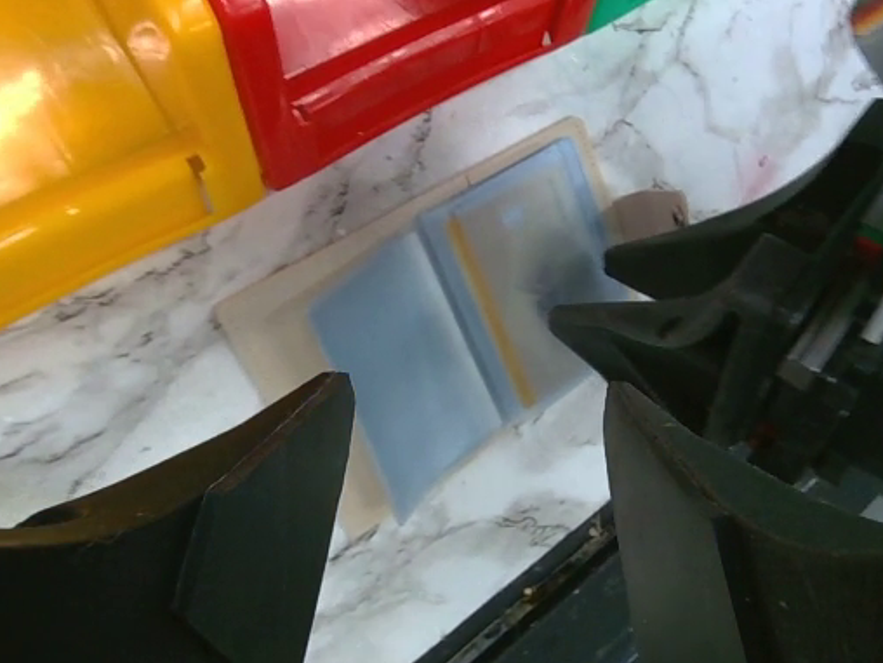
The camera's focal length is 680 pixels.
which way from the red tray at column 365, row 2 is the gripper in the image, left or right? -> Right
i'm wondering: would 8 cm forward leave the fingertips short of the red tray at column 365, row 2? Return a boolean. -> True
